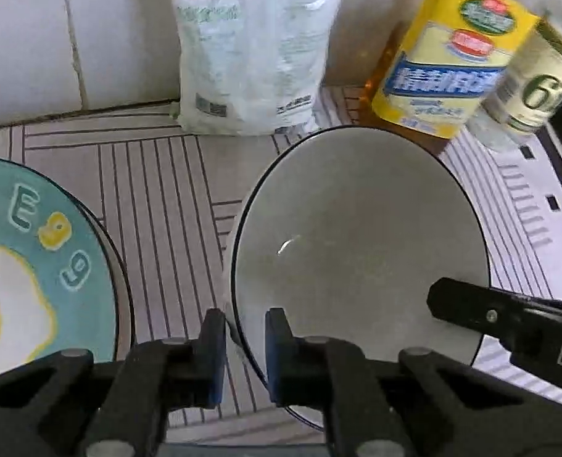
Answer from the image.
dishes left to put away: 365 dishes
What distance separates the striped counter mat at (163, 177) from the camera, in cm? 29.3 cm
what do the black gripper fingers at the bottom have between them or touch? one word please bowl
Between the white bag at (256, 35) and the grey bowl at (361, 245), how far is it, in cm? 13.0 cm
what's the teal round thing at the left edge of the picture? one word plate
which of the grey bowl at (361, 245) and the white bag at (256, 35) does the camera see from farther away the white bag
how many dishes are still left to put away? 365 dishes
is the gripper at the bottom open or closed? partly open, with a small gap
